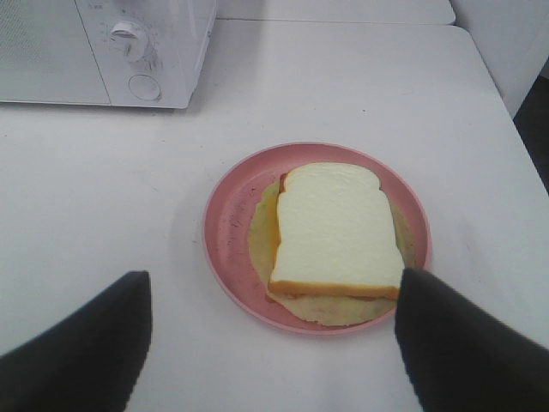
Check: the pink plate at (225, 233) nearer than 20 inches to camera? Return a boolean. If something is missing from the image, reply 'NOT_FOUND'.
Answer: True
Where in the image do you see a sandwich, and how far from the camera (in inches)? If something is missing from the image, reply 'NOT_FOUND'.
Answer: (336, 230), 14.3 inches
